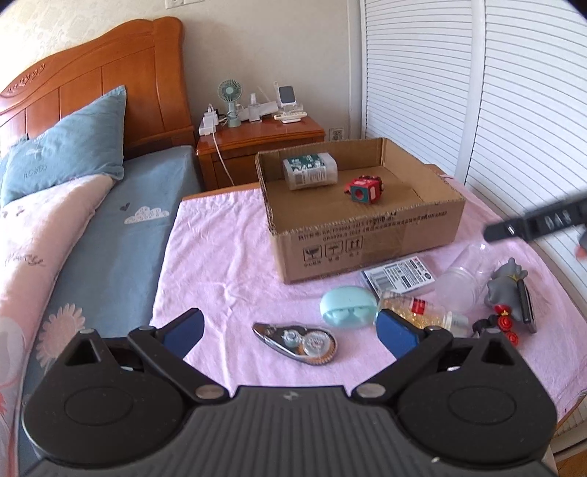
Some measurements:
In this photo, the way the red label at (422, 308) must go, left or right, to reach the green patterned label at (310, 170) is left.
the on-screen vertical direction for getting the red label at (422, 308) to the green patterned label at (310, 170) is up
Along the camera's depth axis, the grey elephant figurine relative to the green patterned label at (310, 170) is closer.
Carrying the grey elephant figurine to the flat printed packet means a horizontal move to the left in the frame.
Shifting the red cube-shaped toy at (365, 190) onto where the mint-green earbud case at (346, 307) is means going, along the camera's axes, 5cm to the left, 14cm down and 12cm back.
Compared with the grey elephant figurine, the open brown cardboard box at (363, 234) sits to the left in the photo.
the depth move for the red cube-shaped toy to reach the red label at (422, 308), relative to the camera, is closer
